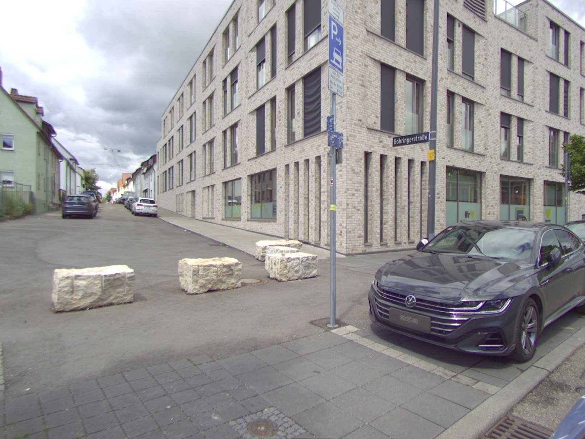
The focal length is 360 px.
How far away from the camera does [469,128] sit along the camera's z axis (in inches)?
698

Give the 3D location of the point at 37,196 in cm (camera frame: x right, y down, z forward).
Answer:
(-1934, -171, 2804)

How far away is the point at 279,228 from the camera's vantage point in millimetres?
17117

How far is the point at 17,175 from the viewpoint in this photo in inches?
1054

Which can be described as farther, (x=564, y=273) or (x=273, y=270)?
(x=273, y=270)

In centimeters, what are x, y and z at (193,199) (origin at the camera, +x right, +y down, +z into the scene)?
(-914, -179, 3396)

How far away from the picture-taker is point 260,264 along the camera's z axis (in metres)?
9.05

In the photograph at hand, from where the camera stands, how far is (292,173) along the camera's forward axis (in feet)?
51.9

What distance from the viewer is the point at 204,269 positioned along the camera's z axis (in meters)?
6.39

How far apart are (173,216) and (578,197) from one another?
30.3 metres

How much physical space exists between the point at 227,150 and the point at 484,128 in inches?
603

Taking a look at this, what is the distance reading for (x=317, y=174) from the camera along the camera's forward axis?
1419 cm

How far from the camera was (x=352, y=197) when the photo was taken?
40.9 feet

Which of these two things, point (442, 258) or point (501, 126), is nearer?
point (442, 258)

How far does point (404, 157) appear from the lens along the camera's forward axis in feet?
46.7

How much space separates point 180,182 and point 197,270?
33.3 m

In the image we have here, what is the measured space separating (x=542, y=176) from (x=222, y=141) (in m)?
20.6

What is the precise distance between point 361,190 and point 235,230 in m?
8.41

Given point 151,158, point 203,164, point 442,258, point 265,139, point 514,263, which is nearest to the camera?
point 514,263

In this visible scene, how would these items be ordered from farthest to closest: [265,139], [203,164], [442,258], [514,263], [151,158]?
[151,158] > [203,164] > [265,139] > [442,258] > [514,263]

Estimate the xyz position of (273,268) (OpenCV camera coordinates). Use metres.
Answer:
(-0.41, 1.01, 7.80)

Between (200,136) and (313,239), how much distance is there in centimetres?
1946
